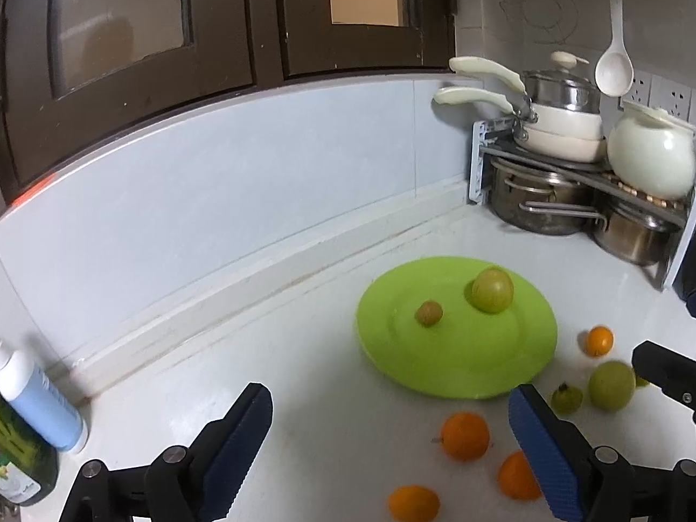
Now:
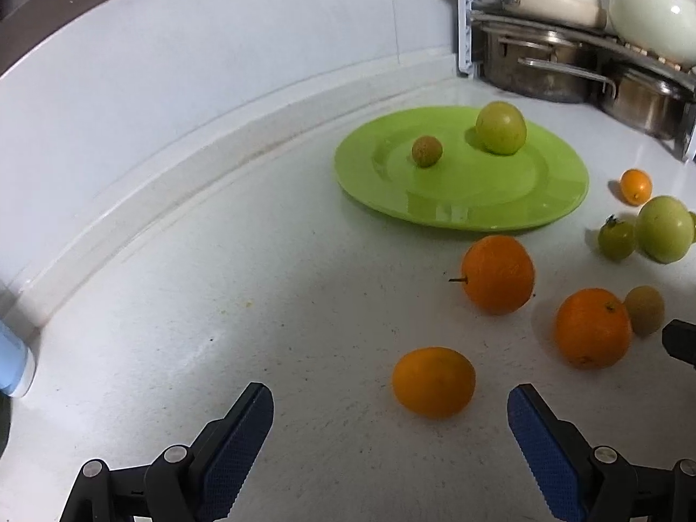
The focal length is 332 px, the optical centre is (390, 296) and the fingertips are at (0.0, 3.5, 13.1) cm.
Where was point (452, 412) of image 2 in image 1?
[428, 521]
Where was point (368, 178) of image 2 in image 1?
[380, 336]
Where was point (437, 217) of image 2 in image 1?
[430, 383]
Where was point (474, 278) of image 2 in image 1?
[449, 438]
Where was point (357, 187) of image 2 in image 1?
[372, 346]
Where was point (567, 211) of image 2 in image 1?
[536, 371]
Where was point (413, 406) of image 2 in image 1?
[400, 517]
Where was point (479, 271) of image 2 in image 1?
[453, 437]
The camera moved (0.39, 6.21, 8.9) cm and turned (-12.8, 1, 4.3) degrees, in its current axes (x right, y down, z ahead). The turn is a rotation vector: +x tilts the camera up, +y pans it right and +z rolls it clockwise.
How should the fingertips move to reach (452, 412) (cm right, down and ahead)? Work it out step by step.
In image 1: (428, 521)
Lens distortion: too large to triangulate
Estimated depth ≈ 13.6 cm
Right of the camera ≈ 2.7 cm
Down from the camera ≈ 5.1 cm
From the fingertips = (right, down, depth) - fingertips = (2.7, 5.1, 13.6) - (0.0, 3.5, 13.1) = (2.7, 1.6, 0.5) cm
Would closing now pinch that exact spot? maybe
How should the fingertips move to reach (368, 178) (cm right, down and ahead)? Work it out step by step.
In image 1: (380, 336)
Lens distortion: too large to triangulate
Estimated depth ≈ 25.0 cm
Right of the camera ≈ -1.8 cm
Down from the camera ≈ -9.3 cm
From the fingertips = (right, down, depth) - fingertips = (-1.8, -9.3, 25.0) - (0.0, 3.5, 13.1) = (-1.8, -12.8, 11.9) cm
Would closing now pinch that exact spot? no
